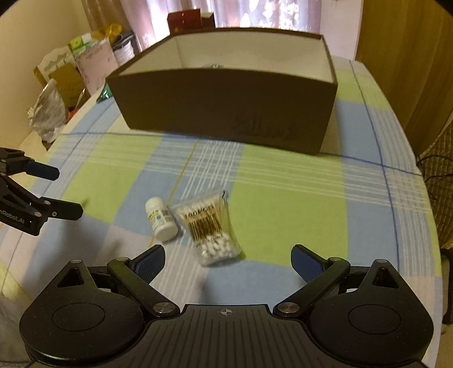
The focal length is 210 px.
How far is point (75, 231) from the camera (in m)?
0.25
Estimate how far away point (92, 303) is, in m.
0.05
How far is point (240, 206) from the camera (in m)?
0.25
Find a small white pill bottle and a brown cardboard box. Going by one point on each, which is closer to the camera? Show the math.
Small white pill bottle: at (159, 222), depth ~ 21.7 cm
Brown cardboard box: at (226, 107), depth ~ 26.2 cm
Comparison: 21.7 < 26.2
Closer: small white pill bottle
